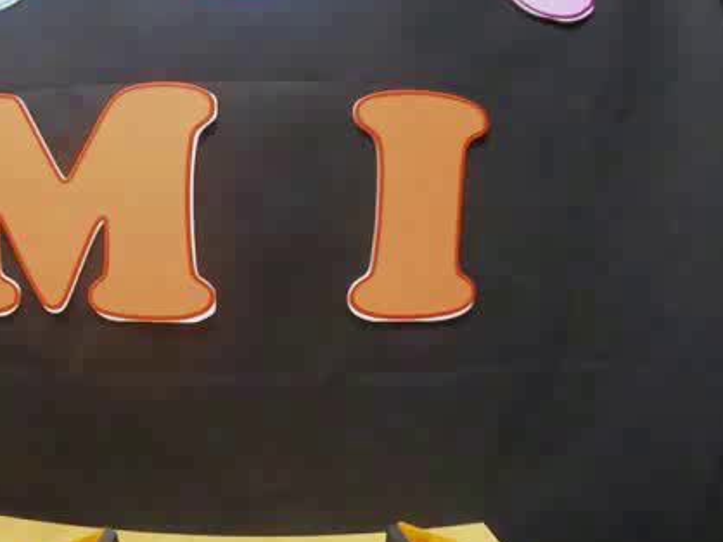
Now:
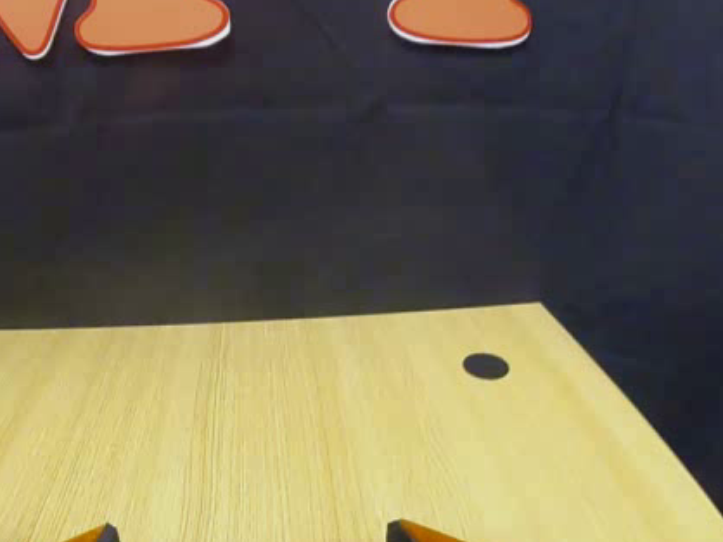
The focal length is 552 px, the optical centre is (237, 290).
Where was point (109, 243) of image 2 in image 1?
[103, 464]
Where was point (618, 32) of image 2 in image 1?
[559, 284]
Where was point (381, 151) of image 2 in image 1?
[338, 406]
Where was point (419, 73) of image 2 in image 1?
[374, 346]
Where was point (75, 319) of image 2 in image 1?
[67, 521]
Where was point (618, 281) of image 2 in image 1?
[558, 500]
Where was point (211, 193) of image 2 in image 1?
[193, 433]
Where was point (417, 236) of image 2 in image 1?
[369, 474]
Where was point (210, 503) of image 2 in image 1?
out of view
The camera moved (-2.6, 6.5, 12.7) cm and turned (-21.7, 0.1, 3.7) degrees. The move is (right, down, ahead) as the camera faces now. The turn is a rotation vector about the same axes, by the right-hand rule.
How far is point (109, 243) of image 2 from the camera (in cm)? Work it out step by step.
Same point in image 1: (103, 464)
Lens distortion: too large to triangulate
Depth by eye ≈ 65.1 cm
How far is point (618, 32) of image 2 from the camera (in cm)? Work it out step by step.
Same point in image 1: (559, 284)
Lens distortion: too large to triangulate
Depth by eye ≈ 45.0 cm
